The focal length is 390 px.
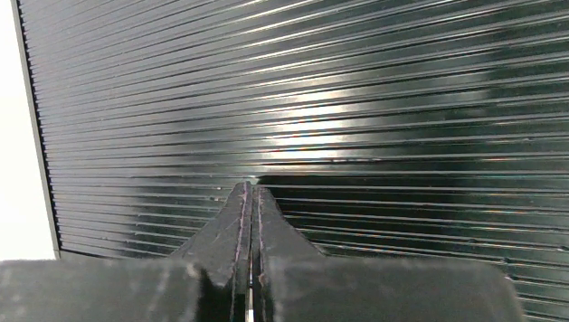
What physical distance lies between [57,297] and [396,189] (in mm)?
105

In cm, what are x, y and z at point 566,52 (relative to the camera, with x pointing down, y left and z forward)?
(-2.7, -7.0, 10.0)

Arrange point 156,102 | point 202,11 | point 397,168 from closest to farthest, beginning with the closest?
point 397,168 < point 202,11 < point 156,102

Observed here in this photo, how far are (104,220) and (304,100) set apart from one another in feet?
0.437

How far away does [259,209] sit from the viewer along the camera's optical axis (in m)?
0.116

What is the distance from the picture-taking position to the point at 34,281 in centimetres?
3.2

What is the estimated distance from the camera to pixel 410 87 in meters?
0.119

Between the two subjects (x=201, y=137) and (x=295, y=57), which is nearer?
(x=295, y=57)

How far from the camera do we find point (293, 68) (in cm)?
13.6

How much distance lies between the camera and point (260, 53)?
0.464 feet

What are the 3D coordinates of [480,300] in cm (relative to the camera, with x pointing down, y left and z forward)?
(1.2, -1.6, 3.4)

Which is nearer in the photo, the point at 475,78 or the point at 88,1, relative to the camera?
the point at 475,78

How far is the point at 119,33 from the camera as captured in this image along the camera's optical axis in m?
0.175

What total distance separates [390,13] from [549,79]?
0.149ft

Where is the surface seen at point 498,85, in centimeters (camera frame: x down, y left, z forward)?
(-2.0, -5.7, 10.8)

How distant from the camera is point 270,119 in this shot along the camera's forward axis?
0.144 m

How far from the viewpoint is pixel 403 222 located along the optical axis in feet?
0.399

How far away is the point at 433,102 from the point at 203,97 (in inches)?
3.46

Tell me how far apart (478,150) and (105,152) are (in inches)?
6.59

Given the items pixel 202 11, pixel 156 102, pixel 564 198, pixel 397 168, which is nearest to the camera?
pixel 564 198

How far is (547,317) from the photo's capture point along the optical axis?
10.7 centimetres

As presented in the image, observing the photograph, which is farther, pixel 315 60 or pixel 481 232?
pixel 315 60

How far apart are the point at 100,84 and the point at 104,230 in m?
0.077
